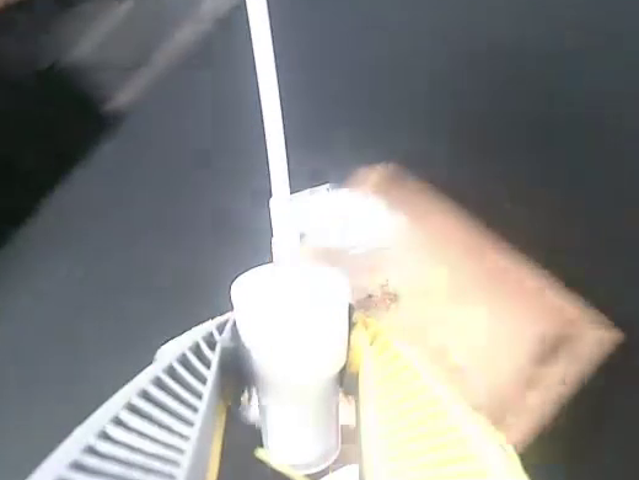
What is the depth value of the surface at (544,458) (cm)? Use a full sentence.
From the viewpoint of this photo, the surface at (544,458) is 31.6 centimetres away.
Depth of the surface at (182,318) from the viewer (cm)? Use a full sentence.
Measured from the camera, the surface at (182,318) is 40.9 centimetres away.
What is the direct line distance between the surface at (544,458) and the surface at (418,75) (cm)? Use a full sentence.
The direct distance between the surface at (544,458) and the surface at (418,75) works out to 26.7 centimetres.
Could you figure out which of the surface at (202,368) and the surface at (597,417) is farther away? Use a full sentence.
In terms of distance to the camera, between the surface at (202,368) and the surface at (597,417) the larger belongs to the surface at (597,417).
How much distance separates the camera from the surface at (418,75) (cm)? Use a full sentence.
Seen from the camera, the surface at (418,75) lies at a depth of 41.3 centimetres.
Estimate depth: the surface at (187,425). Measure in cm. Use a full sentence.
The depth of the surface at (187,425) is 9.4 centimetres.
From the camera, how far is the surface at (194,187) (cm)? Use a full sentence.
The surface at (194,187) appears at a camera distance of 44.7 centimetres.
